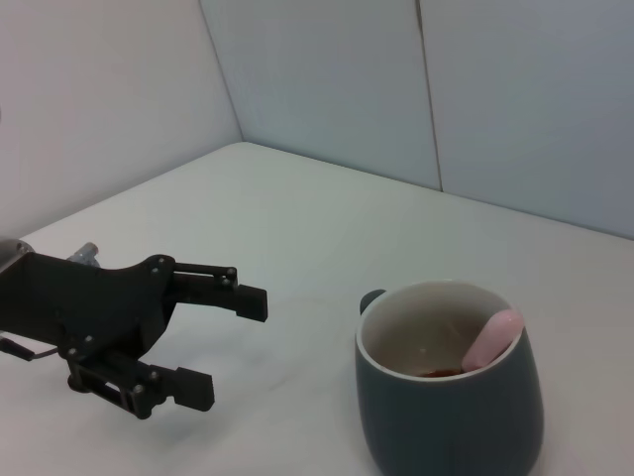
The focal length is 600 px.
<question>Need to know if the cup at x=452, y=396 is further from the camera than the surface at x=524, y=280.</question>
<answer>No.</answer>
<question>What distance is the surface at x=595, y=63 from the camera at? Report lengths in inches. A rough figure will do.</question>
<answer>The surface at x=595, y=63 sits about 16 in away.</answer>
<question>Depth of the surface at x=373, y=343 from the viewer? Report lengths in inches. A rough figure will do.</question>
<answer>Roughly 12 in from the viewpoint.</answer>
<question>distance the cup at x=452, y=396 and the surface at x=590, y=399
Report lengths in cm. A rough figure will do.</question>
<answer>Close to 13 cm.</answer>
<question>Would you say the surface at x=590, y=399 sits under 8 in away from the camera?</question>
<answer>No.</answer>
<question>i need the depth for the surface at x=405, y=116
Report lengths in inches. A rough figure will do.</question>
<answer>I'd estimate 23 in.</answer>
